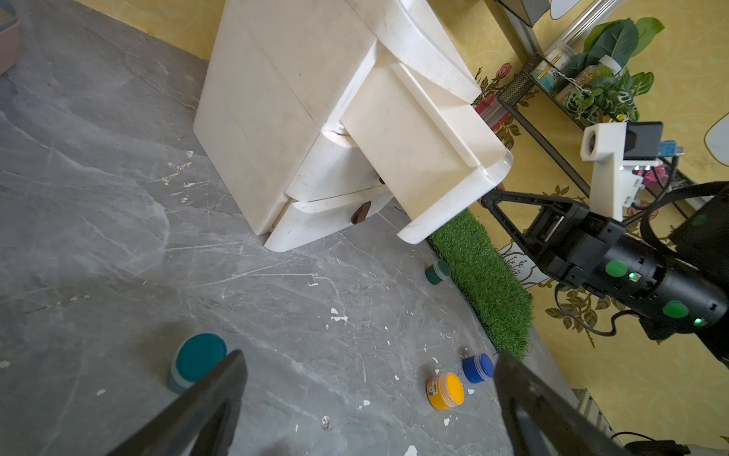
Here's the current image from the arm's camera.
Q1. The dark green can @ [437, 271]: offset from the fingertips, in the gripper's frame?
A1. 5.0 in right, 7.7 in down and 12.2 in forward

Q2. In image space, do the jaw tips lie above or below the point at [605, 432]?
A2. above

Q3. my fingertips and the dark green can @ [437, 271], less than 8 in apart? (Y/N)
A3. N

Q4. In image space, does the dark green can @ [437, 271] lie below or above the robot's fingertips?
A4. above

